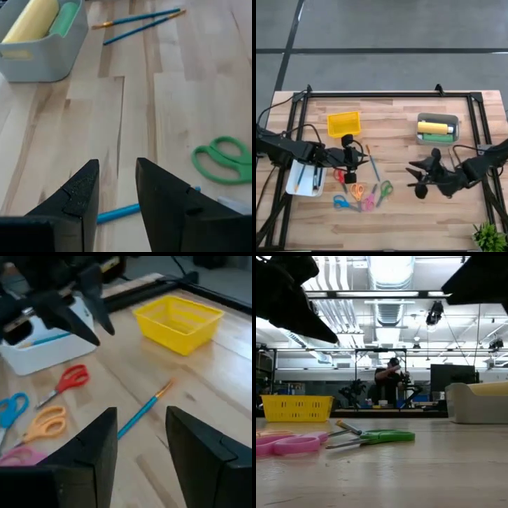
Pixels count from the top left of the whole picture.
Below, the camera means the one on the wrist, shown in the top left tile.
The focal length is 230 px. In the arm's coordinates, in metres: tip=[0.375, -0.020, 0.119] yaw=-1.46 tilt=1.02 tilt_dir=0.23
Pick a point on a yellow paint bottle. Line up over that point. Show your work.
Yellow paint bottle: at (33, 17)
Where the gripper would land: (134, 234)
Error right in the image ~ -0.125 m
Error up in the image ~ 0.309 m
Image right, in the arm's axes = (cos(yaw), sin(yaw)) = (cos(-1.46), sin(-1.46)) = (0.111, -0.994)
Image up, in the arm's axes = (-sin(yaw), cos(yaw)) = (0.994, 0.111)
Move = error right * image right + error up * image up = -0.125 * (0.111, -0.994) + 0.309 * (0.994, 0.111) = (0.293, 0.159) m
New position = tip + move = (0.375, -0.020) + (0.293, 0.159) = (0.668, 0.139) m
Distance to move = sqrt(0.293**2 + 0.159**2) = 0.333 m
Lined up to begin with (within 0.02 m)? 0.333 >= 0.02, so no
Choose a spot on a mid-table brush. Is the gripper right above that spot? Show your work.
Mid-table brush: at (115, 211)
Where the gripper would land: (134, 234)
Error right in the image ~ -0.017 m
Error up in the image ~ 0.022 m
Image right, in the arm's axes = (cos(yaw), sin(yaw)) = (cos(-1.46), sin(-1.46)) = (0.111, -0.994)
Image up, in the arm's axes = (-sin(yaw), cos(yaw)) = (0.994, 0.111)
Move = error right * image right + error up * image up = -0.017 * (0.111, -0.994) + 0.022 * (0.994, 0.111) = (0.020, 0.019) m
New position = tip + move = (0.375, -0.020) + (0.020, 0.019) = (0.395, -0.001) m
Distance to move = sqrt(0.020**2 + 0.019**2) = 0.028 m
Lined up (within 0.02 m)? 0.028 >= 0.02, so no
